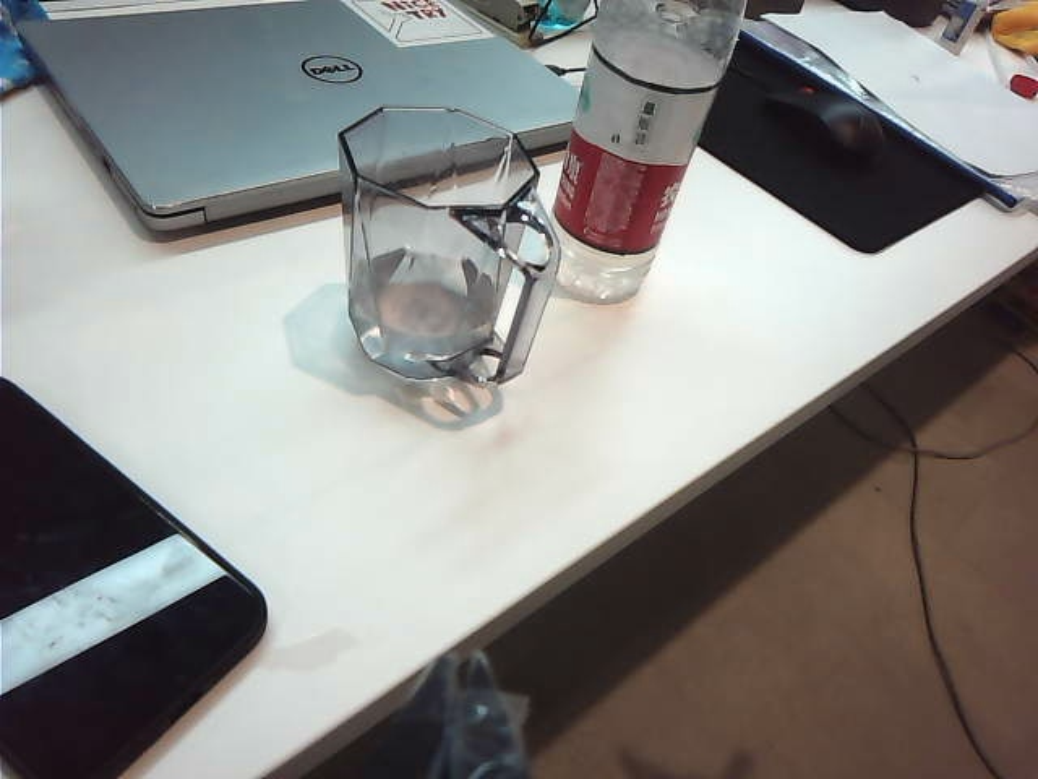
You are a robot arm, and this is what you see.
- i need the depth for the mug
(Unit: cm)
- 28.4 cm
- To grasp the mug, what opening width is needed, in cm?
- 9.0 cm
